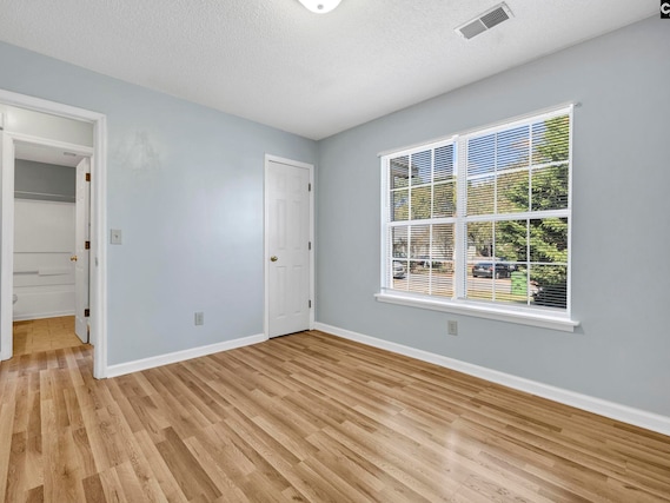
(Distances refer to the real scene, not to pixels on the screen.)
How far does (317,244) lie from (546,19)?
316 centimetres

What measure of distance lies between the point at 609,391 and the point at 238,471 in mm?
2449

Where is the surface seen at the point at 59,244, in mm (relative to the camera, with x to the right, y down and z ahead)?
(-4606, -117, 5131)

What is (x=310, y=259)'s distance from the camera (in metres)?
4.41

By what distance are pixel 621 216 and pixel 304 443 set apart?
2523 mm

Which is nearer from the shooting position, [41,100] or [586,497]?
[586,497]

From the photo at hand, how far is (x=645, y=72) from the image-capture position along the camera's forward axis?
2.16 metres

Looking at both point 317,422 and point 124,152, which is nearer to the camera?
point 317,422

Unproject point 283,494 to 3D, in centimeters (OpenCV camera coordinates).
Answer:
(-24, 112, 148)

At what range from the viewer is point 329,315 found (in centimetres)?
429

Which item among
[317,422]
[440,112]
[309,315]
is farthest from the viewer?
[309,315]

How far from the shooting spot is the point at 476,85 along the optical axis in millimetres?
2916

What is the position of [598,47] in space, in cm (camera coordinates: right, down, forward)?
(182, -141, 233)

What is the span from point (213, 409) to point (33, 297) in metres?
4.69

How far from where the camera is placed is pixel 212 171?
3.41 metres

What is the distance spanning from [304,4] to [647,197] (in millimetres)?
2463

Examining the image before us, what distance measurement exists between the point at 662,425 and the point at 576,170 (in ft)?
5.65

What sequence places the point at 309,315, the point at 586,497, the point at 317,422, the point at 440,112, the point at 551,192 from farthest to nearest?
1. the point at 309,315
2. the point at 440,112
3. the point at 551,192
4. the point at 317,422
5. the point at 586,497

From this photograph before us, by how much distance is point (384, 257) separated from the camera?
12.2 ft

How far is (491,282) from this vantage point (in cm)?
291

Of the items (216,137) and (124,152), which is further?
(216,137)

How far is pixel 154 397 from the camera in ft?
7.77

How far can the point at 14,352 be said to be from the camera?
3206 millimetres
